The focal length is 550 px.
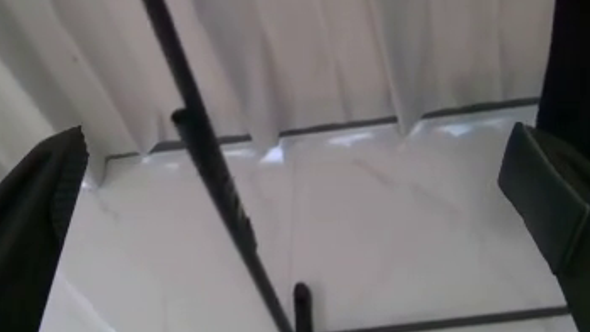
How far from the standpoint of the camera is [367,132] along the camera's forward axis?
1.542 m

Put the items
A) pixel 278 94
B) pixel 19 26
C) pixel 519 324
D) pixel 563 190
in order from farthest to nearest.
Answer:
pixel 278 94 → pixel 19 26 → pixel 519 324 → pixel 563 190

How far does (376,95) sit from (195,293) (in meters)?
0.705

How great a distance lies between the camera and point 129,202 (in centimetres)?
154.9

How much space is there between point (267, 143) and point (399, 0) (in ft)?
1.715

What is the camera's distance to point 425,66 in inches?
56.24

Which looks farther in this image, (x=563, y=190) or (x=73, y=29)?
(x=73, y=29)

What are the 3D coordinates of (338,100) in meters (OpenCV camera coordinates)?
(0.120, -0.178, 1.522)

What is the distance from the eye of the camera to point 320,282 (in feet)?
4.186

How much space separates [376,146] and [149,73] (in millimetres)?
649

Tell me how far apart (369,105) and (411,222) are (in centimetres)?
36.3

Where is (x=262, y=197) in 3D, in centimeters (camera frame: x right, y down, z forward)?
(-8.7, 8.6, 147.4)

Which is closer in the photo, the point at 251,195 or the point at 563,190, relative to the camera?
the point at 563,190

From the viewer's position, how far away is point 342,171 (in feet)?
4.844

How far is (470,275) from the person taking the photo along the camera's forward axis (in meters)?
1.218

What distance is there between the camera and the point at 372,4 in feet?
4.138

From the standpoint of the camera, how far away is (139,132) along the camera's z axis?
160.4 cm

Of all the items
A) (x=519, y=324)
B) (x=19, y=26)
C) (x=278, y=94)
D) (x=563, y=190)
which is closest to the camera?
(x=563, y=190)

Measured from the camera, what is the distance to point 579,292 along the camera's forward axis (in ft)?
0.602

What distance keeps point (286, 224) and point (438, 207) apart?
37.3 cm

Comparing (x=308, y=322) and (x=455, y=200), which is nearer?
(x=308, y=322)

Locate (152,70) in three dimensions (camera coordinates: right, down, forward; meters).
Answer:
(-0.384, -0.258, 1.456)

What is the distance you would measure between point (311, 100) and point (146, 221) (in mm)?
567
